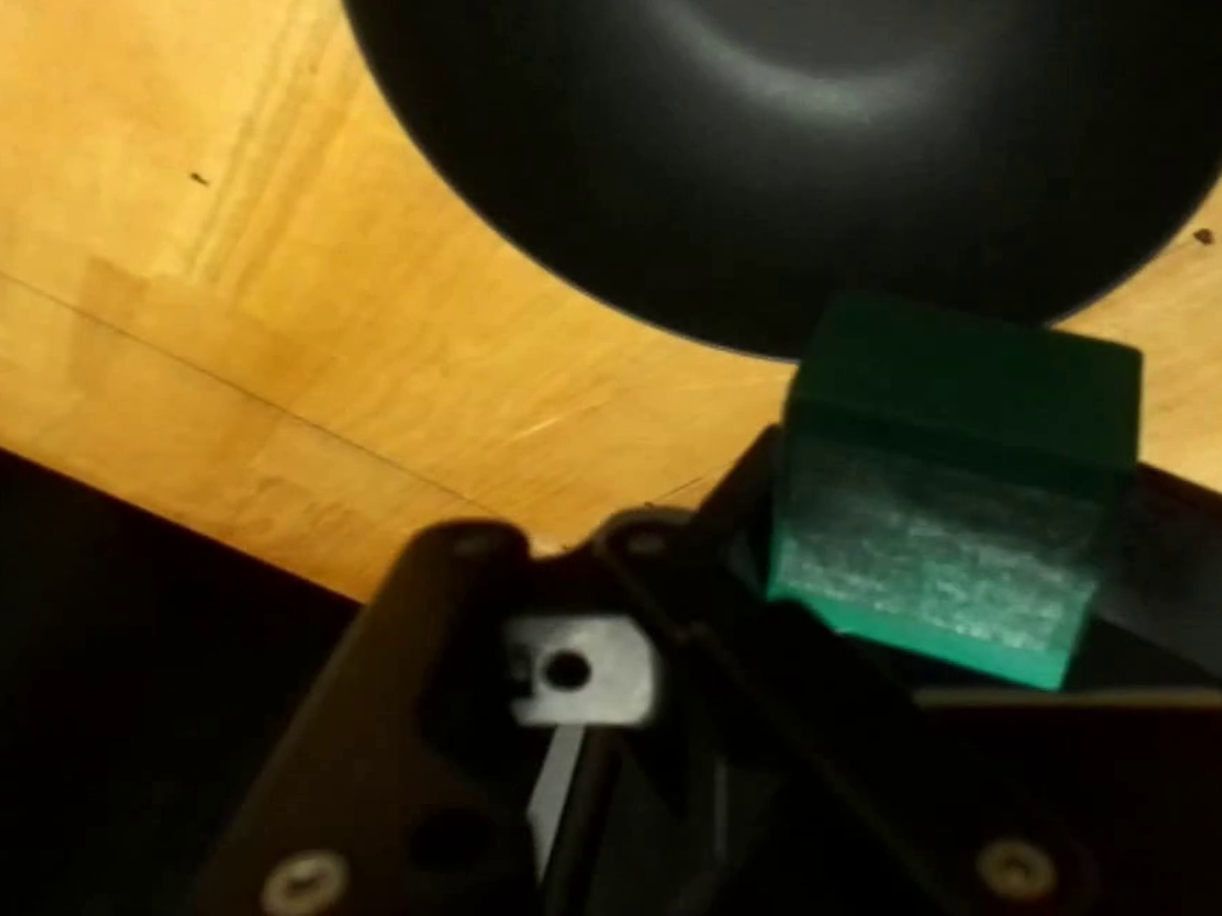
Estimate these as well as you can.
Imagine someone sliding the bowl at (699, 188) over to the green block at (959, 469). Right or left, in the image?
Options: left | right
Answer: right
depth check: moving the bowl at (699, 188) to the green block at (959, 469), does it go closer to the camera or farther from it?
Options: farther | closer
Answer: closer
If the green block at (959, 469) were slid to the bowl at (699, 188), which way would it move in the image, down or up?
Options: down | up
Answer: up
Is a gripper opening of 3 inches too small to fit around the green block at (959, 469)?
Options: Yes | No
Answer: No
